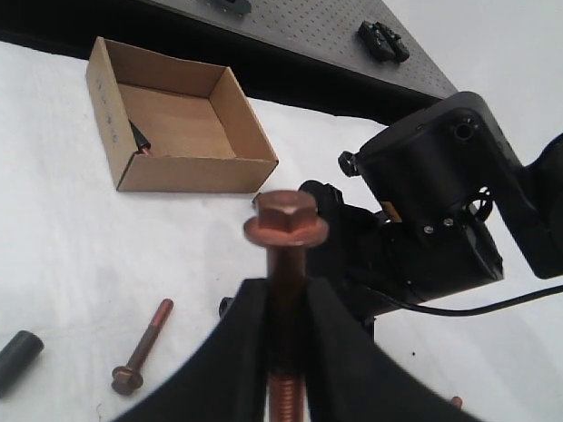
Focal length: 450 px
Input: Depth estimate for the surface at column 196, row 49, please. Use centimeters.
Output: 56.4 centimetres
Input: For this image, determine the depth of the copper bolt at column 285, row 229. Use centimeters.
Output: 10.0 centimetres
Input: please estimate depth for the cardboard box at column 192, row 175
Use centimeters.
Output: 40.8 centimetres
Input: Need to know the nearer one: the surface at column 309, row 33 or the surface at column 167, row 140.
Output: the surface at column 167, row 140
